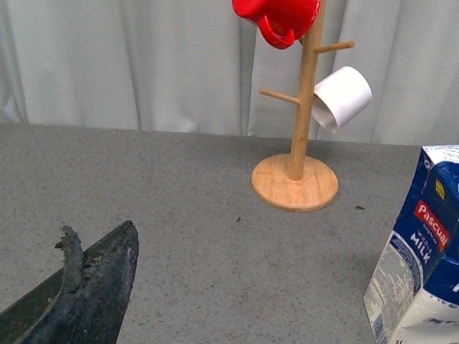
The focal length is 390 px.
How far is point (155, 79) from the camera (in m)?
0.645
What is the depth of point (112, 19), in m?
0.587
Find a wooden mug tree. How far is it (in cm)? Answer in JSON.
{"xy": [292, 181], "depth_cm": 56.8}
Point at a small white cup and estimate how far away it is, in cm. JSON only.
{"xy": [343, 94], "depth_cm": 49.5}
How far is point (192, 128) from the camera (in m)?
0.689
